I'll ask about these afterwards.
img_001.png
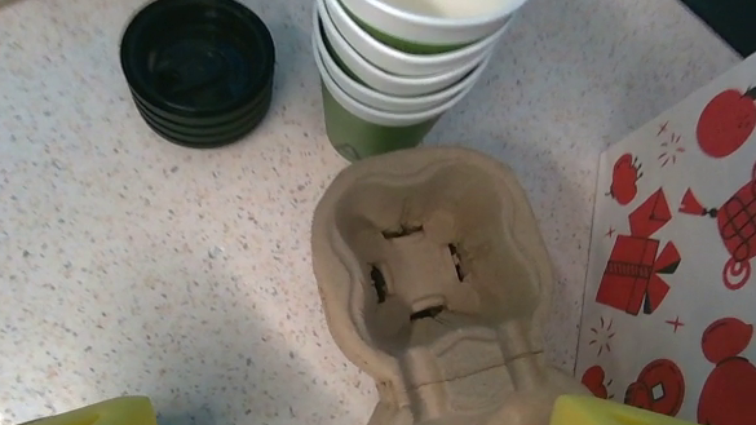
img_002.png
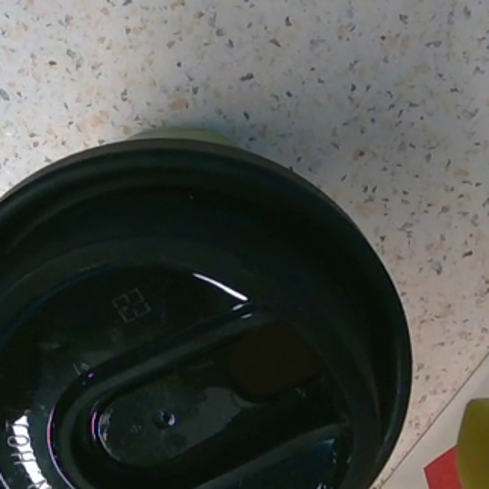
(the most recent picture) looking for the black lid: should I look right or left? left
